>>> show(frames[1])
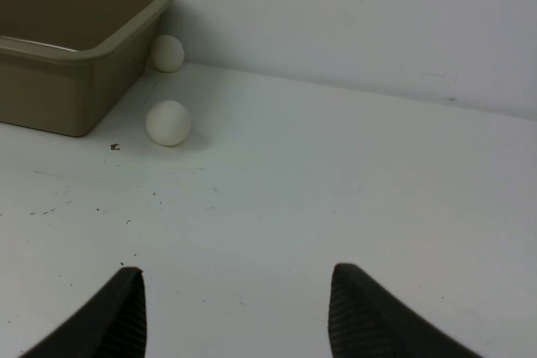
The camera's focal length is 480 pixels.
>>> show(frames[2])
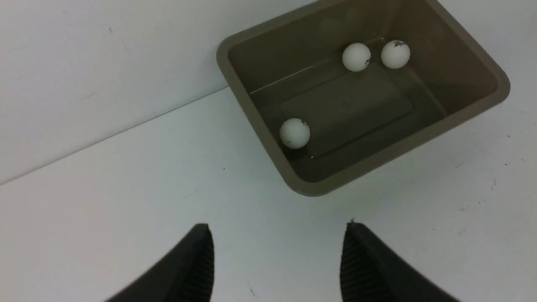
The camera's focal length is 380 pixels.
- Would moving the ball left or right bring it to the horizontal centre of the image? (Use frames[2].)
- left
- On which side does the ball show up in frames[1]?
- left
